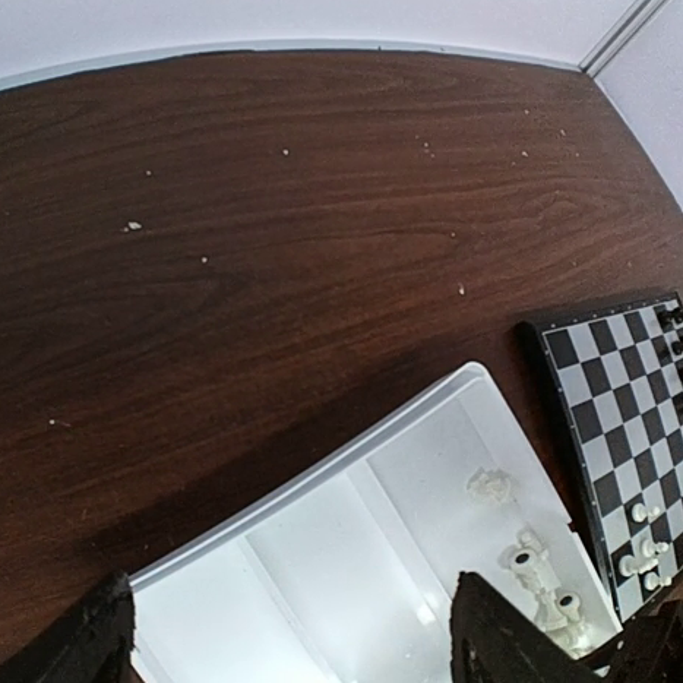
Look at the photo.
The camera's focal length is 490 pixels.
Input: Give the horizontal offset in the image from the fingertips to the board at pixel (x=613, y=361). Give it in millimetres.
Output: 286 millimetres to the right.
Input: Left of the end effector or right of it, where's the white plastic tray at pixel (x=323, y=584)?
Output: Right.
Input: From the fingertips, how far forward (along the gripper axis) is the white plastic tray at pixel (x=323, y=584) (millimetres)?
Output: Roughly 124 millimetres.
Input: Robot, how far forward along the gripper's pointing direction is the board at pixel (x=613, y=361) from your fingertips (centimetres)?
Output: Roughly 27.8 centimetres.
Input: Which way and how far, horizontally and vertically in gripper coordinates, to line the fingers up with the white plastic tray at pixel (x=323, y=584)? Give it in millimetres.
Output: 18 millimetres to the right and 153 millimetres down.
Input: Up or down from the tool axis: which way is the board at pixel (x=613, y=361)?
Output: Down.
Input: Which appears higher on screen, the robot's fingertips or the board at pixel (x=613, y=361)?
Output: The board at pixel (x=613, y=361).
